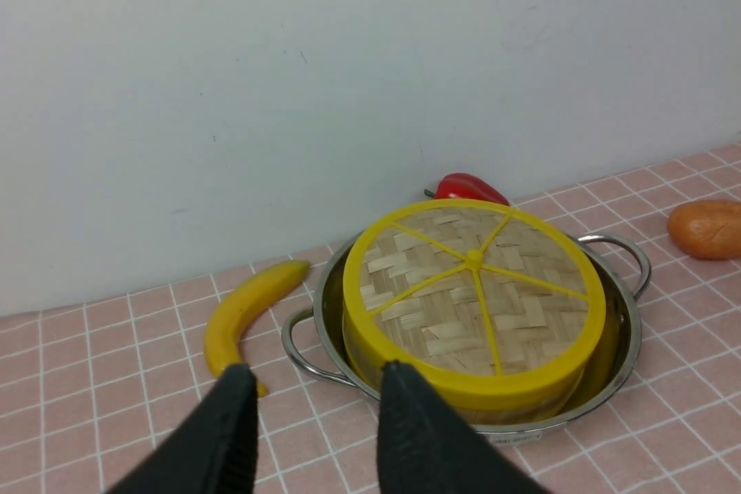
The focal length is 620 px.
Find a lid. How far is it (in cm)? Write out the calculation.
Location: (475, 293)
Opposite edges: (349, 254), (600, 332)
Apparent size = sqrt((600 - 349)**2 + (332 - 254)**2) = 263 px
Physical size ~ 21.5 cm
Distance = focal length * physical size / apparent size = 620 * 21.5 / 263 = 50.7 cm
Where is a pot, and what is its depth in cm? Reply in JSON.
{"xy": [520, 433], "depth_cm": 46.1}
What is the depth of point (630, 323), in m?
0.53
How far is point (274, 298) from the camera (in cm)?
65.1
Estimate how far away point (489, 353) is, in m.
0.48
